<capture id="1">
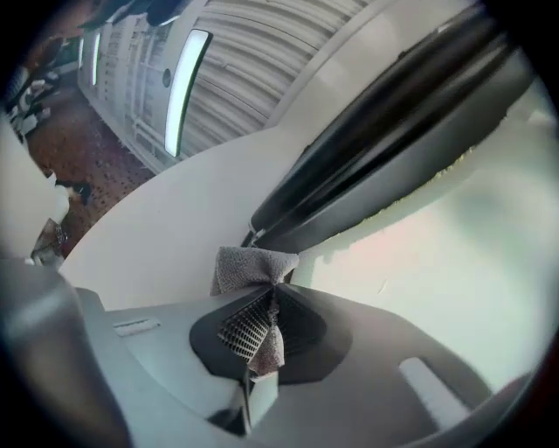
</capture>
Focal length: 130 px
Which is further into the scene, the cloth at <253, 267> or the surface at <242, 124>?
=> the surface at <242, 124>
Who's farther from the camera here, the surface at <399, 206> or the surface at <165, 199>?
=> the surface at <165, 199>
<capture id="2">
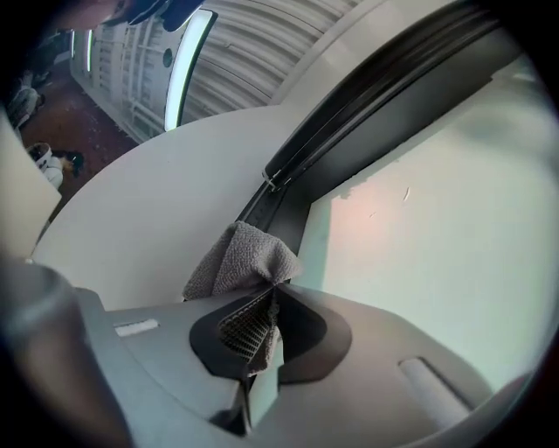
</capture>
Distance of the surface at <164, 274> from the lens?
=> about 0.151 m
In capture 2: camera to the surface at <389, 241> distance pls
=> about 0.090 m
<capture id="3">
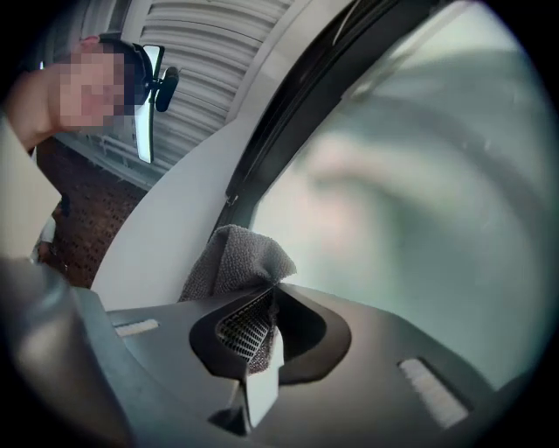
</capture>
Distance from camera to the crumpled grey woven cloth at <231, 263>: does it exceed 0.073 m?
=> yes
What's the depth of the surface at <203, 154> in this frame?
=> about 0.557 m
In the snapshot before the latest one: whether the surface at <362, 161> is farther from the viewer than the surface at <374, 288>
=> yes
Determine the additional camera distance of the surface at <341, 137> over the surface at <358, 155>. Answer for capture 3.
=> about 0.038 m
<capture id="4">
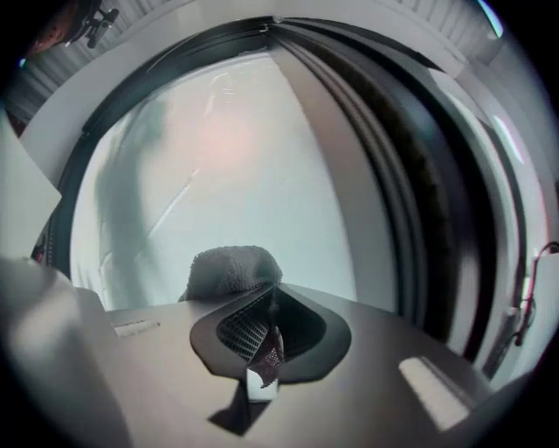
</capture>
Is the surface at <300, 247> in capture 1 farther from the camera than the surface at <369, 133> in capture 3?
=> yes
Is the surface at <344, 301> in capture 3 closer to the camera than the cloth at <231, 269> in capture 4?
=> yes
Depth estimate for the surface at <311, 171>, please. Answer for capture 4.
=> about 0.115 m
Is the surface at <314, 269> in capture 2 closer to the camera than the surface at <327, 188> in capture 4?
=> no
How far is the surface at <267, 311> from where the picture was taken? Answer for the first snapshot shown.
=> about 0.096 m
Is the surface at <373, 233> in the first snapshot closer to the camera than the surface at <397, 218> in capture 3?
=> no
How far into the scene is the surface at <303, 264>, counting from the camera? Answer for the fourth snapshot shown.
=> about 0.101 m
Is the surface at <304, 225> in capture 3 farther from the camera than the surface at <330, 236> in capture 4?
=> yes
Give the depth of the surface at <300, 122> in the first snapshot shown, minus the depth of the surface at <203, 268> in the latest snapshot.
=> 0.708 m
